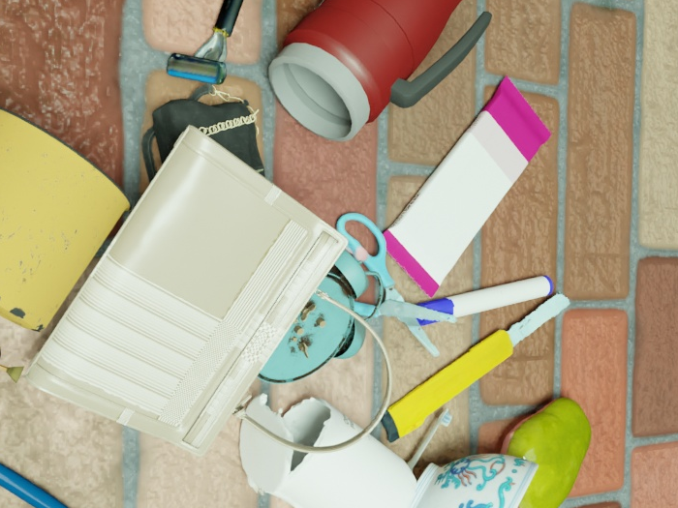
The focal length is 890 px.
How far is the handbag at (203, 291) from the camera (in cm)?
55.1
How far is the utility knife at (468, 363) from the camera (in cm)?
75.7
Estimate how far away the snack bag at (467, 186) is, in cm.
74.3
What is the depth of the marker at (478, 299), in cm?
75.6
